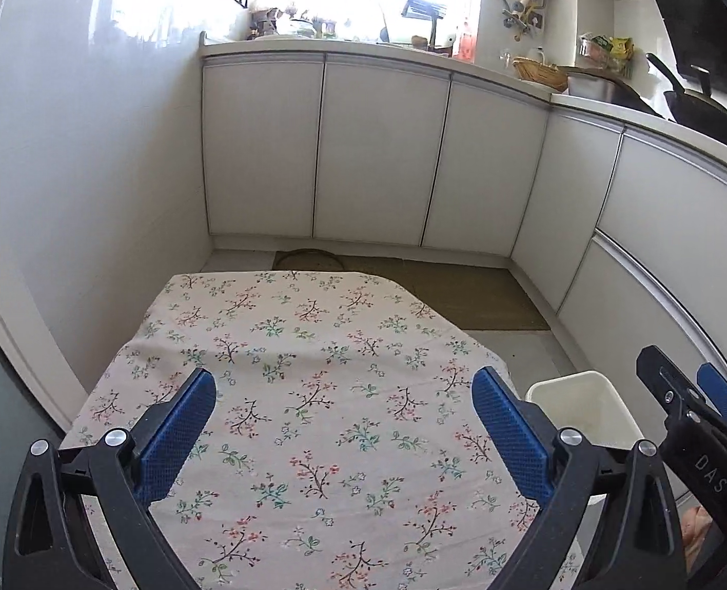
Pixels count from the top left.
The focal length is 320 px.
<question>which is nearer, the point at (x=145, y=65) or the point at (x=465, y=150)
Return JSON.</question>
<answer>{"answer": "point at (x=145, y=65)"}</answer>
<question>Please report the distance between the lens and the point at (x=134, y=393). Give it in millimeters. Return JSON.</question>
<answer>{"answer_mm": 326}</answer>
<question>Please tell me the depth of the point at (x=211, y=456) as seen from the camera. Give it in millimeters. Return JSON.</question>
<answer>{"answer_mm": 291}</answer>
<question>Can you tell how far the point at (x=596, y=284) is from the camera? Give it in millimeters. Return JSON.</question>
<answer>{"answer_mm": 722}</answer>
